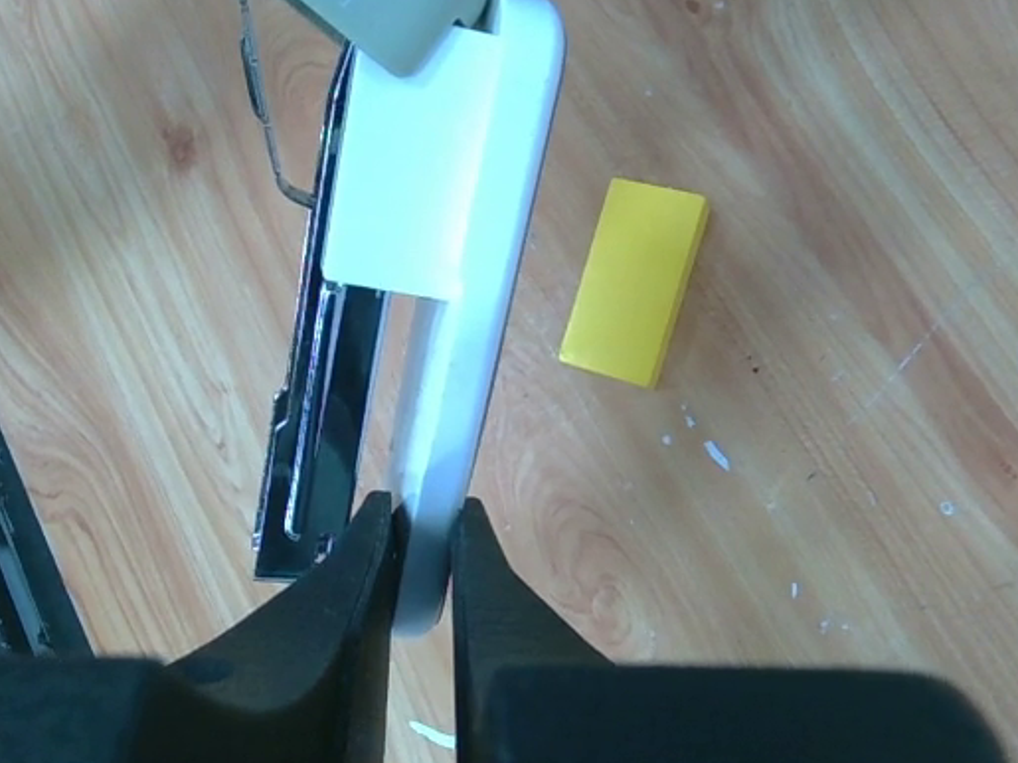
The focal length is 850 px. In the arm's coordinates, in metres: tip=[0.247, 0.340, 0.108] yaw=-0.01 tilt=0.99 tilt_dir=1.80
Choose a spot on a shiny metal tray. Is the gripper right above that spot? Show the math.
Shiny metal tray: at (311, 439)
Spot straight below the gripper: (553, 499)
Offset right in the picture ≈ -0.011 m
Offset up in the picture ≈ 0.013 m
Picture right, in the arm's axes = (cos(yaw), sin(yaw)) = (cos(-0.01), sin(-0.01)) = (1.000, -0.010)
Picture up, in the arm's axes = (-sin(yaw), cos(yaw)) = (0.010, 1.000)
Move = offset right × picture right + offset up × picture up = -0.011 × (1.000, -0.010) + 0.013 × (0.010, 1.000) = (-0.011, 0.013) m
Goal = tip + move = (0.247, 0.340) + (-0.011, 0.013) = (0.236, 0.353) m
Length of the move = √((-0.011)² + 0.013²) = 0.017 m
Lined up (within 0.02 m)? 0.017 < 0.02, so yes
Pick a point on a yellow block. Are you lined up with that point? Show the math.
Yellow block: at (635, 281)
Spot straight below the gripper: (553, 499)
Offset right in the picture ≈ 0.025 m
Offset up in the picture ≈ 0.056 m
Picture right, in the arm's axes = (cos(yaw), sin(yaw)) = (cos(-0.01), sin(-0.01)) = (1.000, -0.010)
Picture up, in the arm's axes = (-sin(yaw), cos(yaw)) = (0.010, 1.000)
Move = offset right × picture right + offset up × picture up = 0.025 × (1.000, -0.010) + 0.056 × (0.010, 1.000) = (0.026, 0.056) m
Goal = tip + move = (0.247, 0.340) + (0.026, 0.056) = (0.273, 0.396) m
Length of the move = √(0.026² + 0.056²) = 0.062 m
Lined up (within 0.02 m)? 0.062 ≥ 0.02, so no
